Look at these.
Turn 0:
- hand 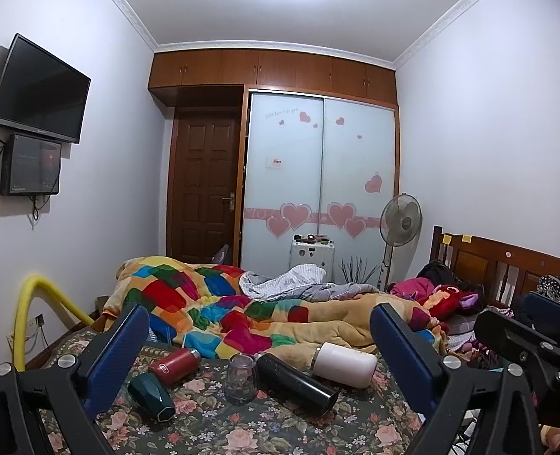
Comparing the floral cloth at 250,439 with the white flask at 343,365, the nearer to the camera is the floral cloth.
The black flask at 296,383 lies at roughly 0.45 m from the camera.
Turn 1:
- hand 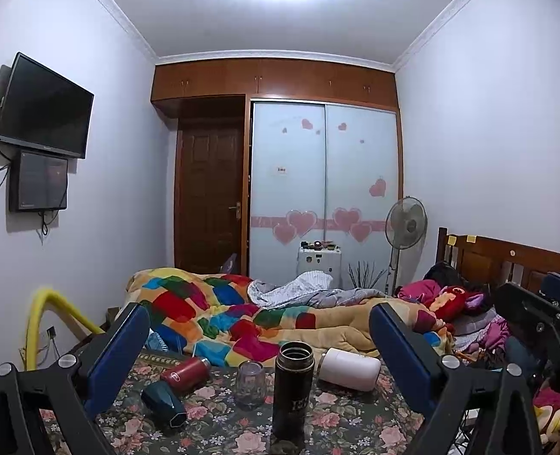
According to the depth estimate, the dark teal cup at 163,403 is 0.38 m from the camera.
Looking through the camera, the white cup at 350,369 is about 0.51 m away.
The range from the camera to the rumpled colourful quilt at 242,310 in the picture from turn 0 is 1.02 m.
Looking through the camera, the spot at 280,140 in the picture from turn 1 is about 2.40 m away.
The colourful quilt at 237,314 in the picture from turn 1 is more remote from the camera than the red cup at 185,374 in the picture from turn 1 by 0.59 m.
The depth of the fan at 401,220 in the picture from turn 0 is 1.94 m.
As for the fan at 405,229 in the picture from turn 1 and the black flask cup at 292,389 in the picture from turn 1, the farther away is the fan.
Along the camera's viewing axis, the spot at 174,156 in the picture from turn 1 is 2.95 m out.
